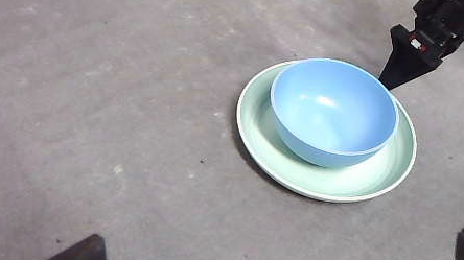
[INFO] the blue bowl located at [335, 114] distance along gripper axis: 16.1 inches
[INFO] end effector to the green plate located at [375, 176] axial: 13.9 inches
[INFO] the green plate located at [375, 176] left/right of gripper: Right
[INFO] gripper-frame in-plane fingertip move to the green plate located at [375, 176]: Right 3.9 inches, down 6.0 inches
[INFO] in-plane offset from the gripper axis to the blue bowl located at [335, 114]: Right 2.4 inches, down 4.0 inches
